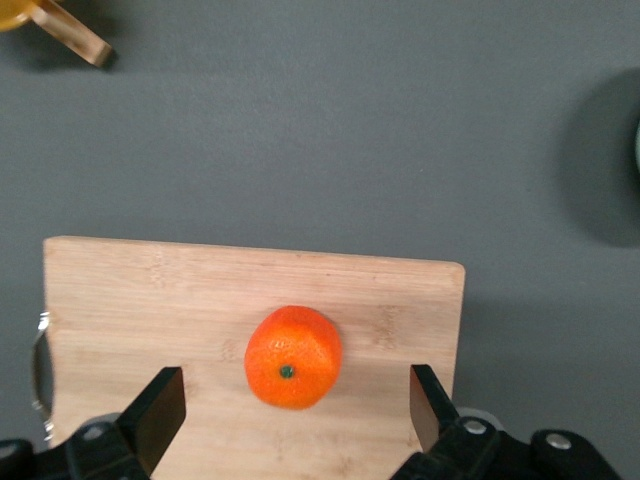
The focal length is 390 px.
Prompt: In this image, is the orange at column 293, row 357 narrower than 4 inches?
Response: yes

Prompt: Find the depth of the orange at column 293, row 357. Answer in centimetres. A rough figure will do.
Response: 25 centimetres

